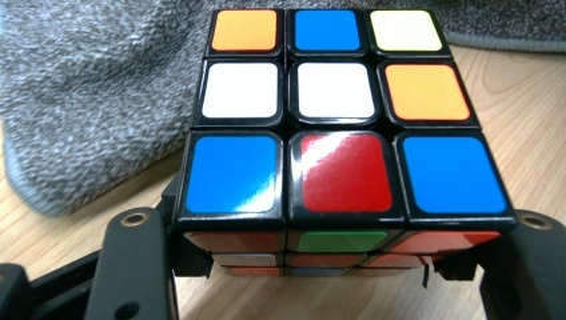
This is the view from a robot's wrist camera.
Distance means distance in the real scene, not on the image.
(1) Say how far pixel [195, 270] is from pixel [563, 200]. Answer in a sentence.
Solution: They're about 0.135 metres apart.
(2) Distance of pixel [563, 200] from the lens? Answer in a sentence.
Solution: It's 0.109 metres away.
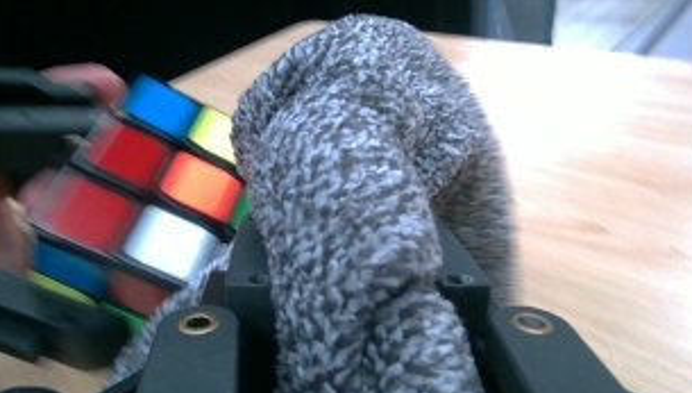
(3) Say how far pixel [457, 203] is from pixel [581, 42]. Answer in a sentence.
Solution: They're about 2.293 metres apart.
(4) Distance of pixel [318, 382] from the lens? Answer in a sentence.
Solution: It's 0.068 metres away.
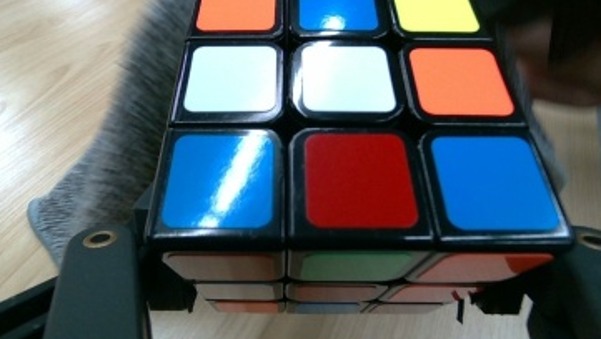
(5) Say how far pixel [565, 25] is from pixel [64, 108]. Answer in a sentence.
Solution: They're about 0.251 metres apart.
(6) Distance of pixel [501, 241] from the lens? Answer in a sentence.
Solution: It's 0.047 metres away.
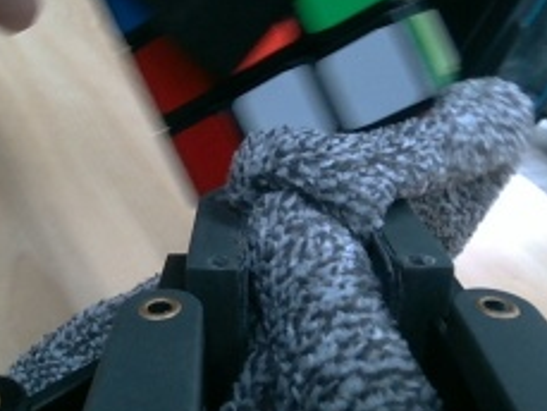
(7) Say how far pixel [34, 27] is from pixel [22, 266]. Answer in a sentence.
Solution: They're about 0.232 metres apart.
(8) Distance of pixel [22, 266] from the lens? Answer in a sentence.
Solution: It's 0.195 metres away.
